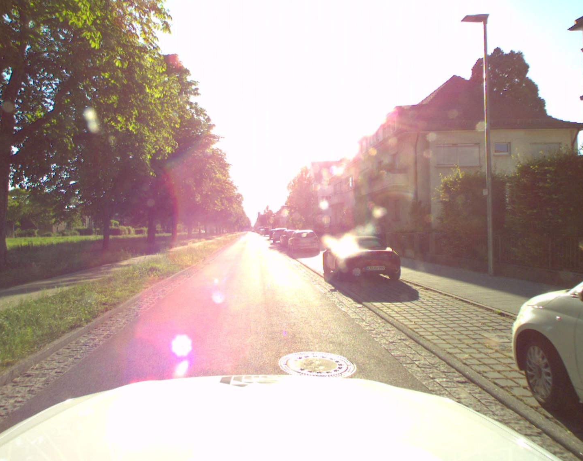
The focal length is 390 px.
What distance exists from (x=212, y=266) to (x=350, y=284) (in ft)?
26.4

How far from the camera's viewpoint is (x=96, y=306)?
288 inches

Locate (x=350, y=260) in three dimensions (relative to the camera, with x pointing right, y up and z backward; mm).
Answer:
(1534, -797, -11056)

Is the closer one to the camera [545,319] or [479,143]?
[545,319]

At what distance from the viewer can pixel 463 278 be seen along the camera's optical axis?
36.1 ft

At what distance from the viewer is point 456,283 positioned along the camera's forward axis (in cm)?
1009

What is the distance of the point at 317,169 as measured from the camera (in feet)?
199

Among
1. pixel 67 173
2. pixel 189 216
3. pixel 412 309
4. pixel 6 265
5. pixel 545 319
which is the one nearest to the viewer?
pixel 545 319

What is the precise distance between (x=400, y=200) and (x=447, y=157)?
379cm

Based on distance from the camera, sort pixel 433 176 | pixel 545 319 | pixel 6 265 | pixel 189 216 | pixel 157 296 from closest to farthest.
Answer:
1. pixel 545 319
2. pixel 157 296
3. pixel 6 265
4. pixel 433 176
5. pixel 189 216

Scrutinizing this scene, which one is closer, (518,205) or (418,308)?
(418,308)

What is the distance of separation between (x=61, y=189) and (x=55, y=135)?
9620mm

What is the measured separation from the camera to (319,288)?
1023 cm

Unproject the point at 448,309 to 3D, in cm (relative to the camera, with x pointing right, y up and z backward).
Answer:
(274, -139, -743)

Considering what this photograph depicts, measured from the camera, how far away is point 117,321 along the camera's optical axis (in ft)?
22.4

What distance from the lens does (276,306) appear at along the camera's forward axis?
769cm

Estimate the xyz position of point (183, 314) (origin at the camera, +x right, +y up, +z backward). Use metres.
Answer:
(-2.03, -1.54, -7.14)

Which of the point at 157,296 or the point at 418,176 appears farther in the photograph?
the point at 418,176

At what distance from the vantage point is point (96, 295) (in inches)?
320

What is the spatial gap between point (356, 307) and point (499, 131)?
866 inches

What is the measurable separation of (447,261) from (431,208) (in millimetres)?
11341

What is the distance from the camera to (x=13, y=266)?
12.7 m

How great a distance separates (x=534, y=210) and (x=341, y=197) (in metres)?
30.9
